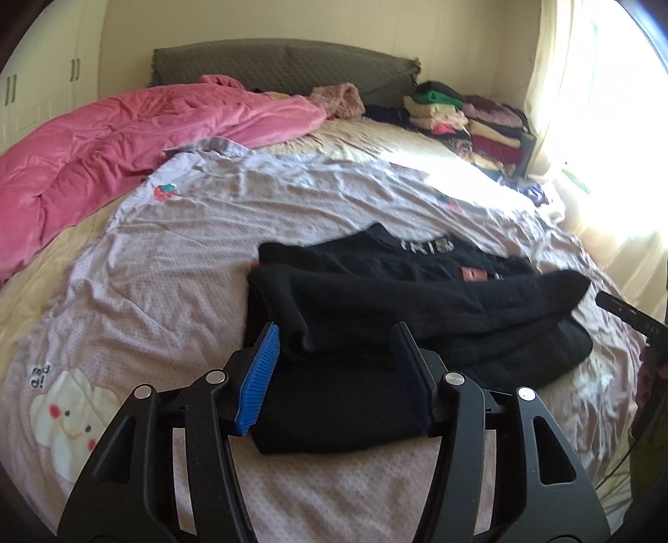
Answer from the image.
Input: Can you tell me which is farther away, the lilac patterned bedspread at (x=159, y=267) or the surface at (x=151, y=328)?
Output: lilac patterned bedspread at (x=159, y=267)
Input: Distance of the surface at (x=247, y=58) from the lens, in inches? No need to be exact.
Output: 54
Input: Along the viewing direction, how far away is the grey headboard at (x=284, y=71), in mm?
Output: 1477
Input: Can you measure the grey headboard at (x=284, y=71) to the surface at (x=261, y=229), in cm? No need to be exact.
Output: 182
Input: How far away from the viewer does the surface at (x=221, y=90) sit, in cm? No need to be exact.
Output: 73
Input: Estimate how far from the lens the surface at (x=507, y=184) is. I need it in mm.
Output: 1445
